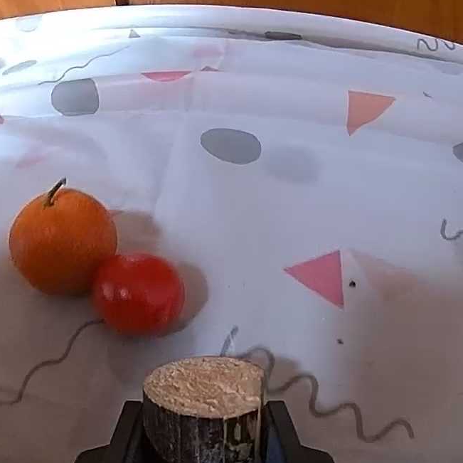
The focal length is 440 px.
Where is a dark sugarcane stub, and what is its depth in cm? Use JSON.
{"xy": [203, 434], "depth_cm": 9.9}
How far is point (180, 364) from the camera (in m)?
0.118
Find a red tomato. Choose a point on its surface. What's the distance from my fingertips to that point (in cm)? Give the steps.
Where the fingertips would meet: pixel (206, 417), depth ≈ 12.9 cm
Red tomato: pixel (139, 293), depth ≈ 13.6 cm
Forward = object depth - fingertip depth = 13.6 - 12.9 = 0.7 cm
Right of the fingertips ≈ -2.1 cm
Down from the fingertips ≈ -3.8 cm
Total distance = √(forward² + right² + down²) = √(0.7² + (-2.1)² + (-3.8)²) = 4.4 cm
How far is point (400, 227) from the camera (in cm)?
17.9
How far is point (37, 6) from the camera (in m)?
0.332
